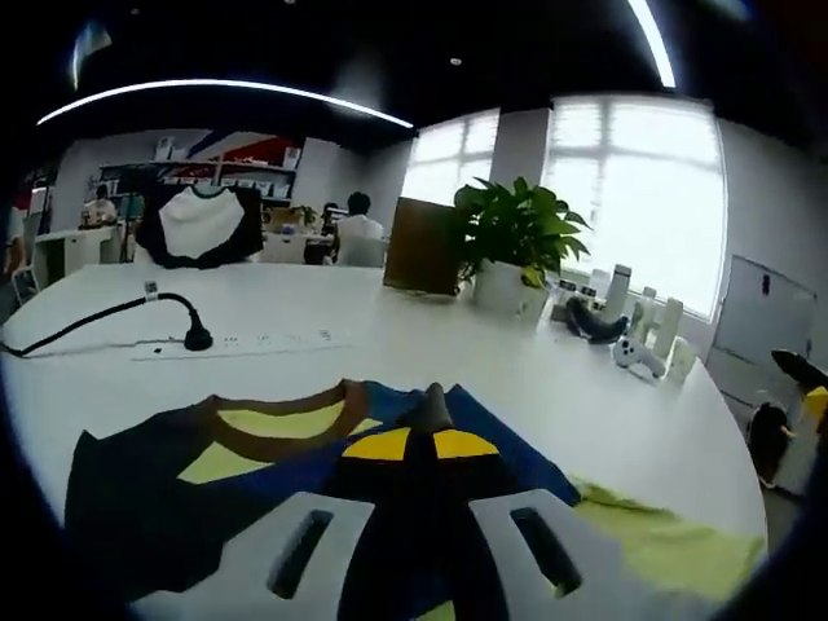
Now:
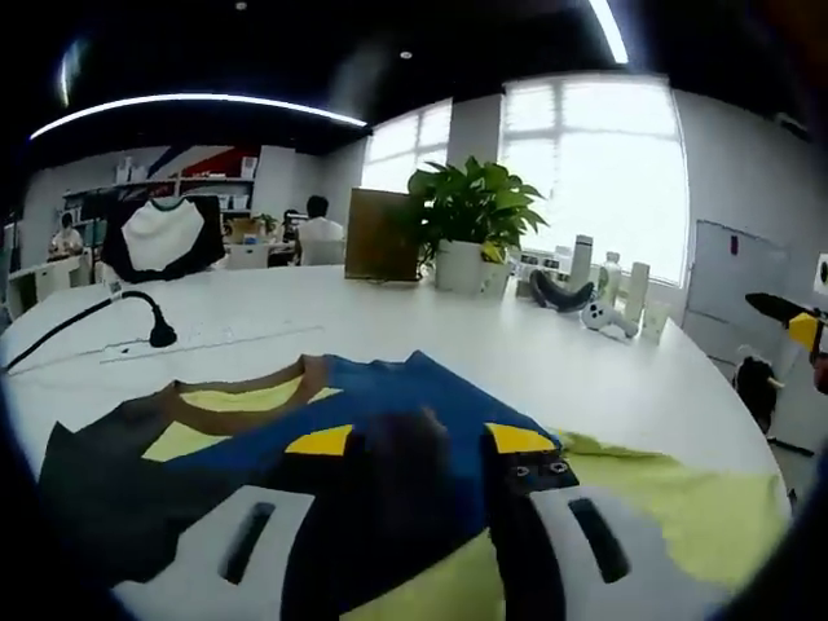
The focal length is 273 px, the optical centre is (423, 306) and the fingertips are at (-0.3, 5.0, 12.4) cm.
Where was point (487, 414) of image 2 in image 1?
[516, 459]
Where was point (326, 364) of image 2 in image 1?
[367, 391]
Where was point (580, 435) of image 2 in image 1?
[598, 487]
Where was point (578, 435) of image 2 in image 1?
[597, 487]
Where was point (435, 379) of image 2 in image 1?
[471, 416]
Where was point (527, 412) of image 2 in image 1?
[553, 458]
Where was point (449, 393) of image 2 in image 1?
[483, 433]
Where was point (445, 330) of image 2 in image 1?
[481, 356]
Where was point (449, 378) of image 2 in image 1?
[485, 417]
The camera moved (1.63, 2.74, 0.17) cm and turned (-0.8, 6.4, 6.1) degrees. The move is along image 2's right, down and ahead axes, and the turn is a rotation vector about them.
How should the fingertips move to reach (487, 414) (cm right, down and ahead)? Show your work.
In image 1: (516, 459)
Lens distortion: too large to triangulate
Depth ≈ 17.8 cm
Right of the camera ≈ 4.5 cm
Down from the camera ≈ 7.6 cm
Offset = (right, down, depth) - fingertips = (4.5, 7.6, 17.8) - (-0.3, 5.0, 12.4) = (4.8, 2.6, 5.4) cm
Is that point where the fingertips would close? no
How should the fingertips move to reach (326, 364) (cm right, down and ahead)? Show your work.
In image 1: (367, 391)
Lens distortion: small
Corrected for the turn = (367, 391) rotated by (0.8, -6.4, -6.1) degrees = (344, 396)
Shift in y = 396 - 364 = 32 px
Pixels from centre = 396 - 306 = 90 px
Depth = (focal length * move down - pixels from centre * move ahead) / shift = (273 * 2.74 - 90 * 0.17) / 32 = (748.02 - 15.3) / 32 = 732.72 / 32 = 22.9 cm
Right of the camera ≈ -8.7 cm
Down from the camera ≈ 5.1 cm
Offset = (right, down, depth) - fingertips = (-8.7, 5.1, 22.9) - (-0.3, 5.0, 12.4) = (-8.4, 0.1, 10.5) cm
Is that point where the fingertips would close? no
